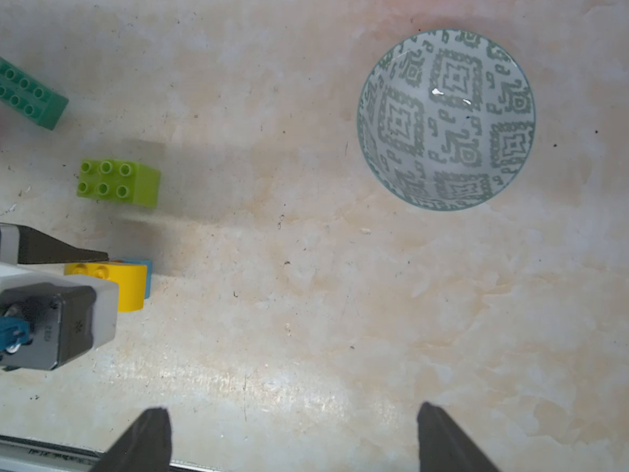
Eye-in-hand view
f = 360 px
Suppose the planner mirrors the frame horizontally. Which side, right or left, holds the patterned bowl located at (447, 101)?
Left.
If the patterned bowl located at (447, 101) were pushed to the right in the image, would it end up nearer the photo's centre?
No.
